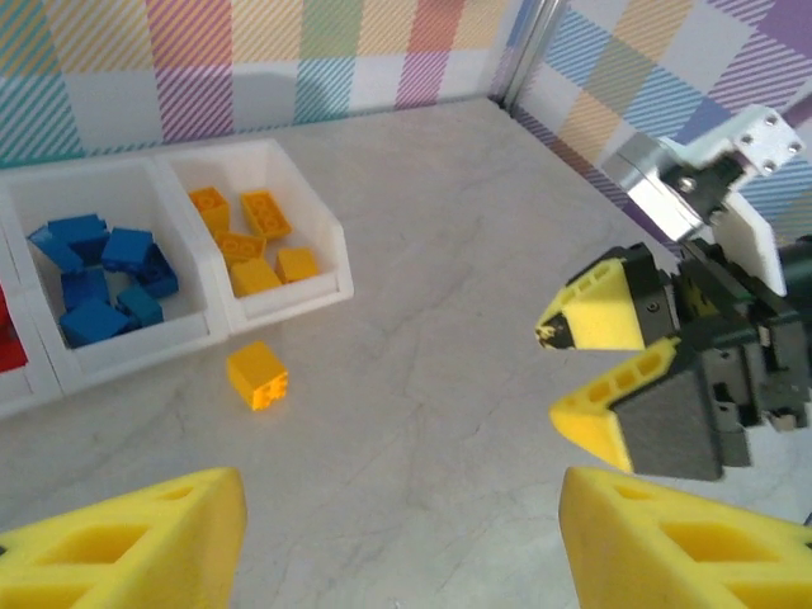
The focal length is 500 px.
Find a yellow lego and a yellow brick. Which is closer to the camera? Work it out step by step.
Yellow lego: at (258, 374), depth ≈ 38.7 cm
Yellow brick: at (297, 265), depth ≈ 46.7 cm
Depths: 38.7 < 46.7
Answer: yellow lego
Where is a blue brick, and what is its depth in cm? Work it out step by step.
Position in the image: (128, 246)
Endpoints: (104, 248), (148, 253)
Span in the image = sqrt((148 - 104)^2 + (253 - 248)^2) = 44 px
Physical span ≈ 3.5 cm
Depth = focal length * physical span / span in the image = 500 * 3.5 / 44 = 39.8 cm
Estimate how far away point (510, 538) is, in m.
0.387
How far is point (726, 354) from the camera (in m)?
0.184
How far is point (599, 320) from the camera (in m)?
0.282
